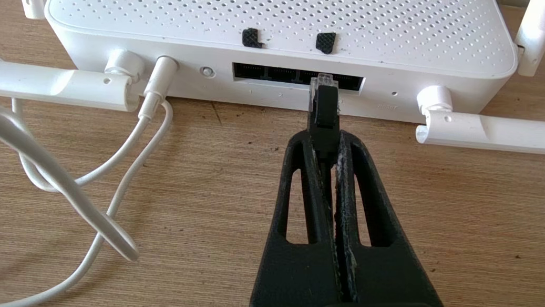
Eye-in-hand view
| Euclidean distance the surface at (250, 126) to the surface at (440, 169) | 3 inches |
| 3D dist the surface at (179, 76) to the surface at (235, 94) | 1 inch |
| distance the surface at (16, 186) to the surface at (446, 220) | 7 inches |
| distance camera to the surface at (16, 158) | 6 inches |
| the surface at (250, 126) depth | 6 inches |
